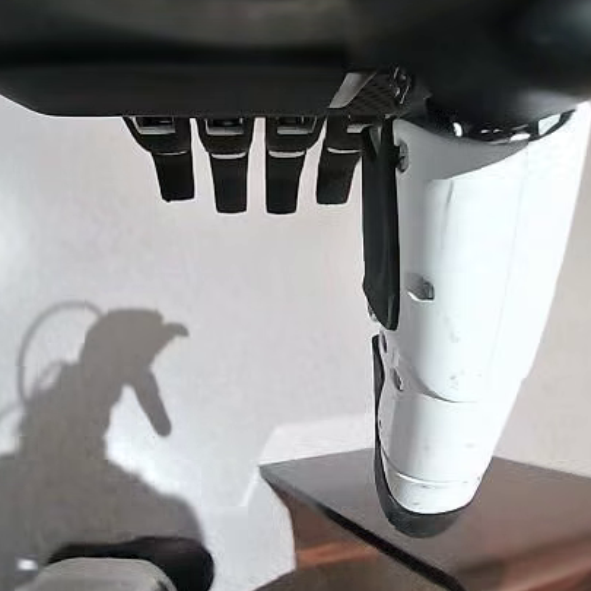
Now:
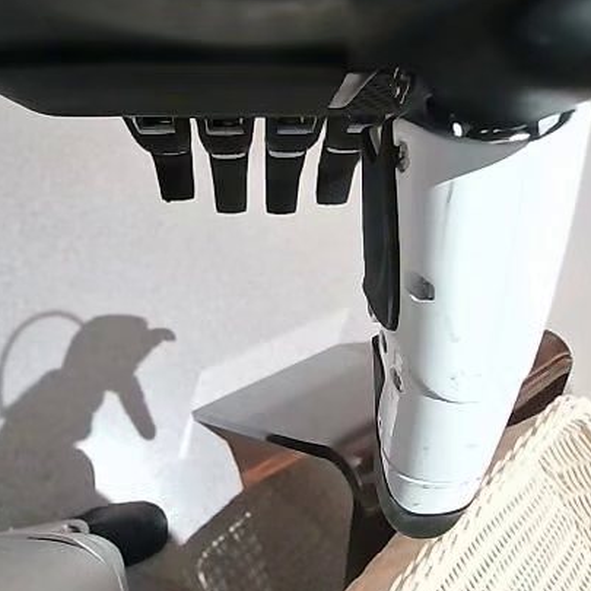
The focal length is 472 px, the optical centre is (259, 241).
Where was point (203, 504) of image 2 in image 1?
[250, 570]
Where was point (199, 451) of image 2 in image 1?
[257, 509]
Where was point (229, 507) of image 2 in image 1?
[276, 584]
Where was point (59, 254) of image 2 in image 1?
[173, 270]
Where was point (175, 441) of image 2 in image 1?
[240, 489]
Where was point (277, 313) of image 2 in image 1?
[369, 385]
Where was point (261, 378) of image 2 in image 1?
[338, 451]
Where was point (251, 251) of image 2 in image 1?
[355, 313]
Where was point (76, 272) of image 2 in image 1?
[184, 291]
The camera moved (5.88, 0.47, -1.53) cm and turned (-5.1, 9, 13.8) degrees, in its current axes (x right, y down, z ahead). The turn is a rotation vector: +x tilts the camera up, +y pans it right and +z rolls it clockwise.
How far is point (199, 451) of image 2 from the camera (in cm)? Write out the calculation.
Match in image 1: (257, 509)
Lens distortion: small
With the camera's turn undone = (257, 509) rotated by (5.1, -9, -13.8) degrees = (242, 459)
Parallax in x = 242 − 199 = 43 px
Pixels from centre = 242 − 259 = -17 px
Depth = (focal length × move right − pixels from centre × move ahead) / parallax = (472 × 5.88 − (-17) × (-1.53)) / 43 = (2775.36 − 26.01) / 43 = 2749.35 / 43 = 63.9 cm
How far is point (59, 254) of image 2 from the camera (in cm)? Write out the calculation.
Match in image 1: (173, 270)
Lens distortion: small
With the camera's turn undone = (173, 270) rotated by (5.1, -9, -13.8) degrees = (99, 258)
Parallax in x = 99 − 59 = 40 px
Pixels from centre = 99 − 259 = -160 px
Depth = (focal length × move right − pixels from centre × move ahead) / parallax = (472 × 5.88 − (-160) × (-1.53)) / 40 = (2775.36 − 244.8) / 40 = 2530.56 / 40 = 63.3 cm
